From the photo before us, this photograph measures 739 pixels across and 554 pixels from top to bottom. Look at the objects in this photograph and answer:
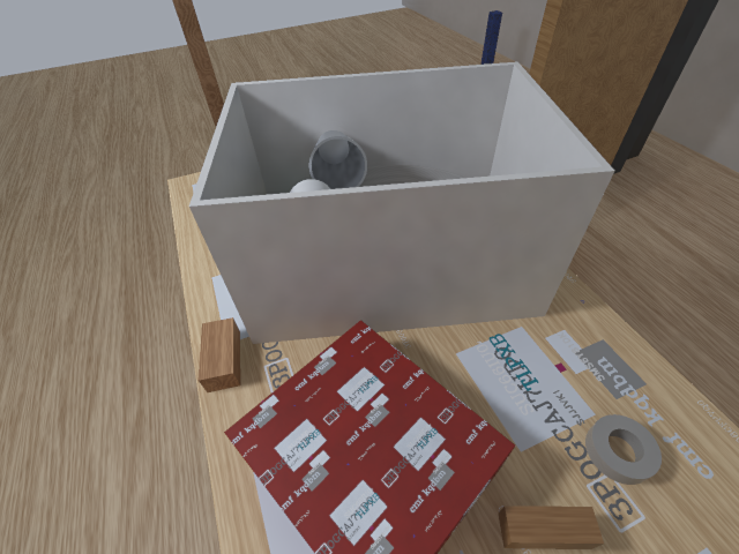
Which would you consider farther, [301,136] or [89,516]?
[89,516]

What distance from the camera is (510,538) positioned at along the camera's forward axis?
338mm

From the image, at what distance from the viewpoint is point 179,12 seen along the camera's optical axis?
4.099 feet

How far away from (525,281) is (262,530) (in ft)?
1.235

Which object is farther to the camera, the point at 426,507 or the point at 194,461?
the point at 194,461

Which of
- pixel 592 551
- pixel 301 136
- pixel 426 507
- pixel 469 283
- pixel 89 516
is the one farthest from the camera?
pixel 89 516

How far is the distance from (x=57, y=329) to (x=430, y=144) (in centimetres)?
182.9

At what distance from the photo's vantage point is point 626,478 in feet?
1.241

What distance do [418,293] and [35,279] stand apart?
7.118 ft

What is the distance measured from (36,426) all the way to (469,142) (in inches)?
67.35

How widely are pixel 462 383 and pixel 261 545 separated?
259mm

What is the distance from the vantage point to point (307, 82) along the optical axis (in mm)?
523

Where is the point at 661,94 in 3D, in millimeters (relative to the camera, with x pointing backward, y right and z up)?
(-2088, 1520, 954)

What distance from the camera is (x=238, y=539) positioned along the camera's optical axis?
1.212 ft

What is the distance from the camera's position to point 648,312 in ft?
5.374

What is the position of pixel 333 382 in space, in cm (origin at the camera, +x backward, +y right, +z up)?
(-40.8, -3.7, -10.8)

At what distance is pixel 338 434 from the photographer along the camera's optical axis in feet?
1.223

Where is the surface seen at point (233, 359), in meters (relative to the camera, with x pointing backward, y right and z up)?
(-0.465, -0.158, -0.096)

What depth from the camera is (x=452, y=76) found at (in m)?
0.534

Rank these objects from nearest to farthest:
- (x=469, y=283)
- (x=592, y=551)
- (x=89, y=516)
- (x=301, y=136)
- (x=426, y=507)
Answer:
(x=426, y=507) → (x=592, y=551) → (x=469, y=283) → (x=301, y=136) → (x=89, y=516)

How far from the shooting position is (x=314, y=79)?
52.2 centimetres

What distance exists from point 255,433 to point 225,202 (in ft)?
0.704
